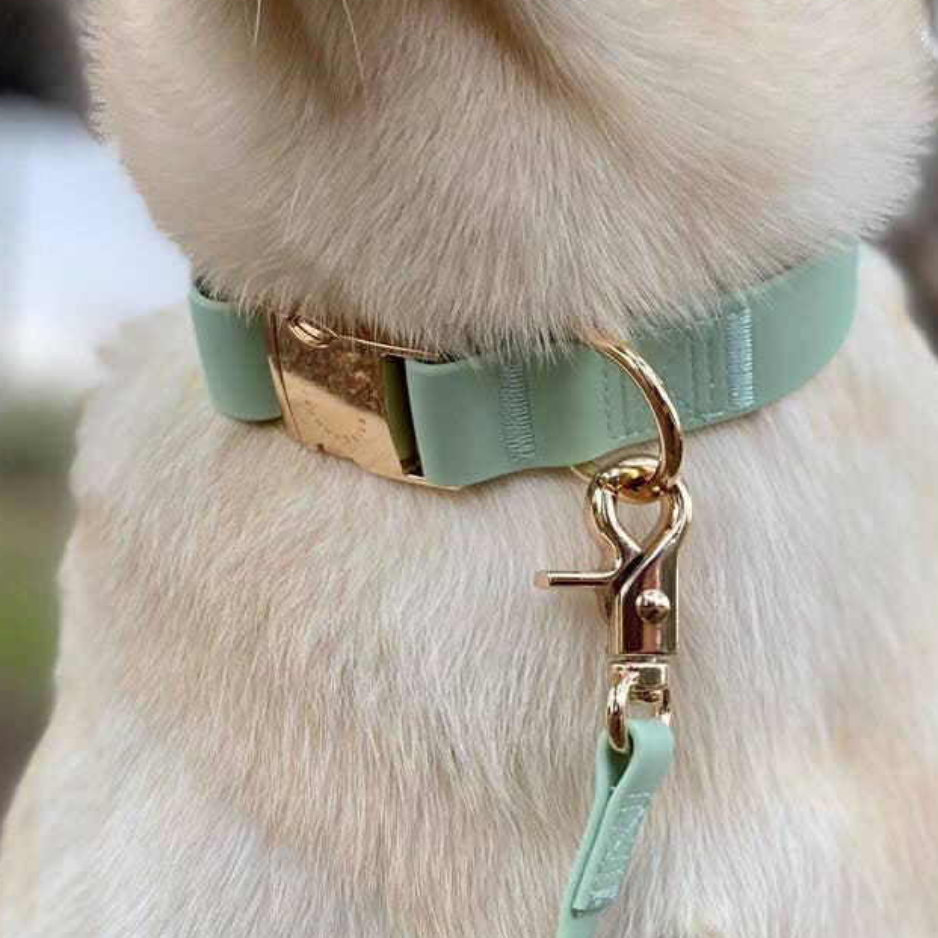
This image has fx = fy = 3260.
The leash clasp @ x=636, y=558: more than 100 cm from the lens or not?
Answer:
no
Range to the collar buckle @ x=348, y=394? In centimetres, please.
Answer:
64.3
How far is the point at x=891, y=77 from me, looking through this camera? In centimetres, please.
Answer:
67.8
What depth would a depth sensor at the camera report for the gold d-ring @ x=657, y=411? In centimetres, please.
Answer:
61.6
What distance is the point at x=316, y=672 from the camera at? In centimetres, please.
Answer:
64.4
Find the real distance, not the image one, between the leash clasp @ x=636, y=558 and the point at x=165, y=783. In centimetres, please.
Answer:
11.4
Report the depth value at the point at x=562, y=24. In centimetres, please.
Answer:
63.2
